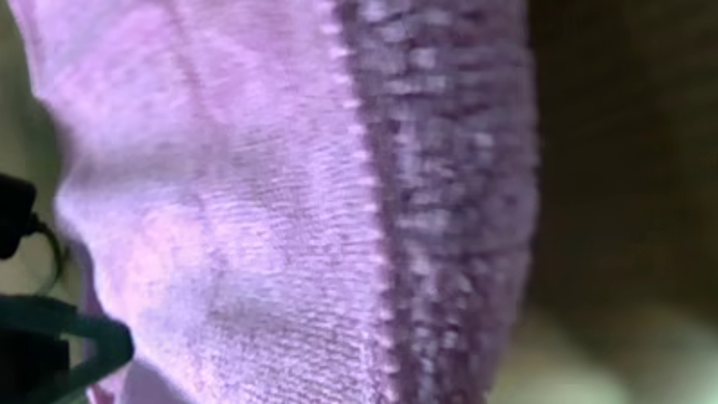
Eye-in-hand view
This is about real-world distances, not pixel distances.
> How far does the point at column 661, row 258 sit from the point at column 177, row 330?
My estimate is 7.2 in.
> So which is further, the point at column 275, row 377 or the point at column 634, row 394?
the point at column 275, row 377
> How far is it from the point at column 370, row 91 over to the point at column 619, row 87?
I get 1.6 in.
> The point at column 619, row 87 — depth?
I'd say 3.7 in.
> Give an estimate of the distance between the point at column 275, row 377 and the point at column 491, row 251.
It comes to 4.1 in.
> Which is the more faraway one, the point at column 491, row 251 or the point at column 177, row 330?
The point at column 177, row 330 is farther.
